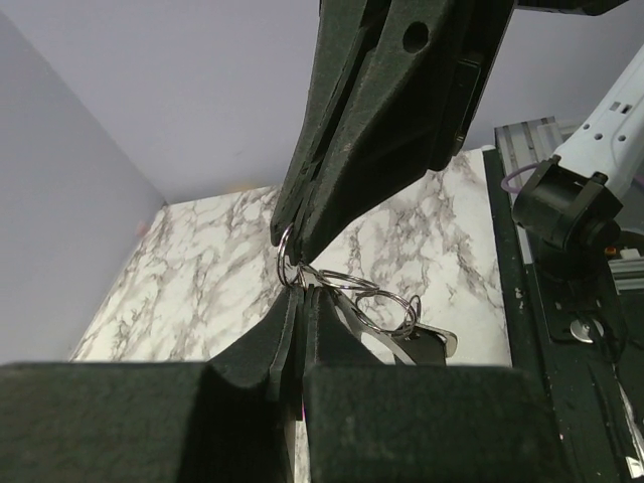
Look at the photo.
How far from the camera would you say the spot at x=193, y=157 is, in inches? 33
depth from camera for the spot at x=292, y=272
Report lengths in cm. 15
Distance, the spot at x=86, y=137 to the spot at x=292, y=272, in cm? 81
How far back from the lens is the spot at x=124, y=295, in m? 0.75
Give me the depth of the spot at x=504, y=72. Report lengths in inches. 24
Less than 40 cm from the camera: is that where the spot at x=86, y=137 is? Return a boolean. False
